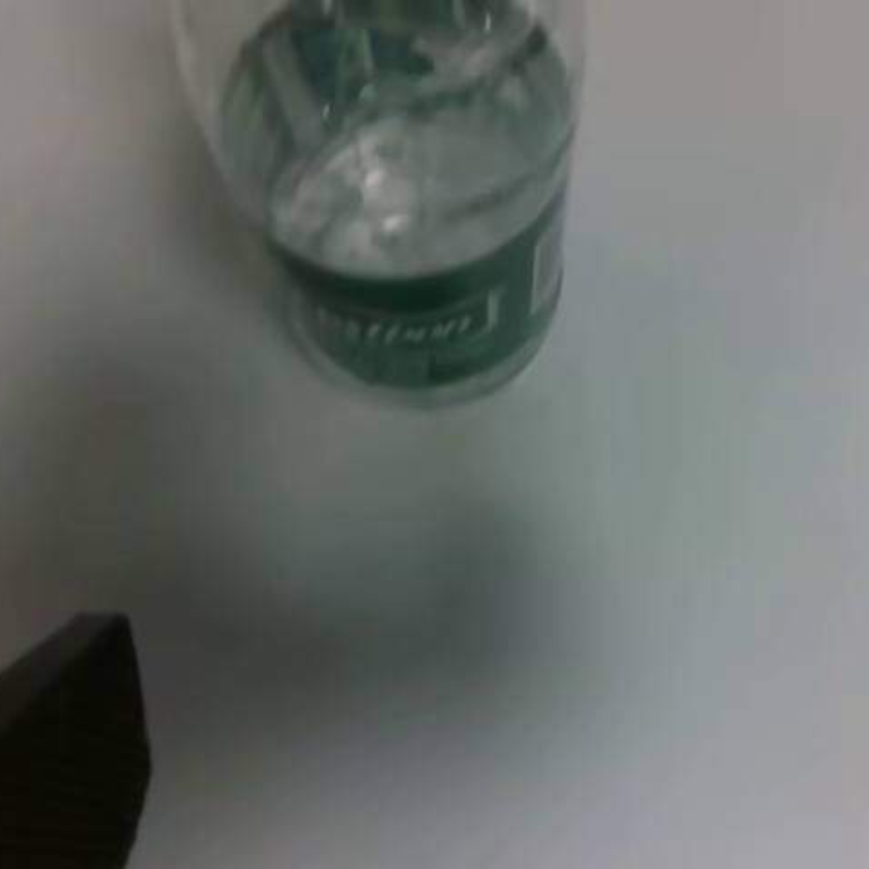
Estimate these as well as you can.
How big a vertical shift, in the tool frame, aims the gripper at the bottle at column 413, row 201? 1.7 in up.
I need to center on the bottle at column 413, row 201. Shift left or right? Left.
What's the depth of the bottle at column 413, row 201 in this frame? 6.3 in.
